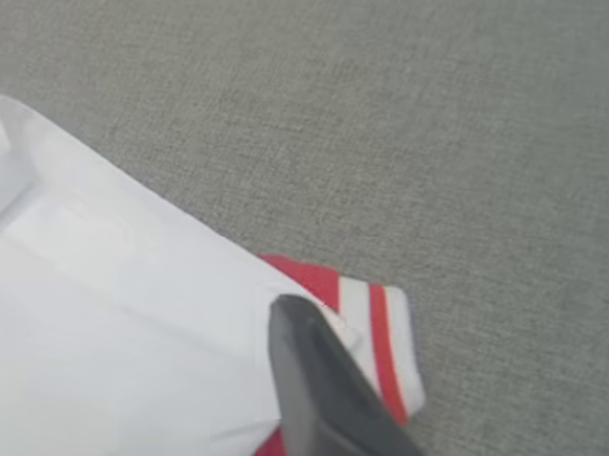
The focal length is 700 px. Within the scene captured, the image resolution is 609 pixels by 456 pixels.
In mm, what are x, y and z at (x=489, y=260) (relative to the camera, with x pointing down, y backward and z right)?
(8, -189, 44)

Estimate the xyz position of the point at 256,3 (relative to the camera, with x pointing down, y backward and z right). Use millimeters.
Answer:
(-80, -251, -17)

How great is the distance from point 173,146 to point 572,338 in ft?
0.39

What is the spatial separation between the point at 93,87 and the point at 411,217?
0.385 feet

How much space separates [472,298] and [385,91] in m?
0.07

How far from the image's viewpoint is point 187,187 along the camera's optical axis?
0.684ft

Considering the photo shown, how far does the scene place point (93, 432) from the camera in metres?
0.15

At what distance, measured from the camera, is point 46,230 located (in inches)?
6.71

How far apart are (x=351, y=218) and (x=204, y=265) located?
0.05 m

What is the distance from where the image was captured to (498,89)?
0.716ft

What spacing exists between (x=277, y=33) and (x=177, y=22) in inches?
1.53

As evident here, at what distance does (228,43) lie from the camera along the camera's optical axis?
0.24 metres

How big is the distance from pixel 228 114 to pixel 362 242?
0.204 feet

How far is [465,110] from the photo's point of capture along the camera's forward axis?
0.704ft

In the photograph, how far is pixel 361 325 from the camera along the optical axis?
0.540 ft

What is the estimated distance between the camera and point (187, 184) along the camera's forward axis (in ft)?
0.69

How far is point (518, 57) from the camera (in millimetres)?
224

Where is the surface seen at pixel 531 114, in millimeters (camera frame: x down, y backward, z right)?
(-31, -212, 60)
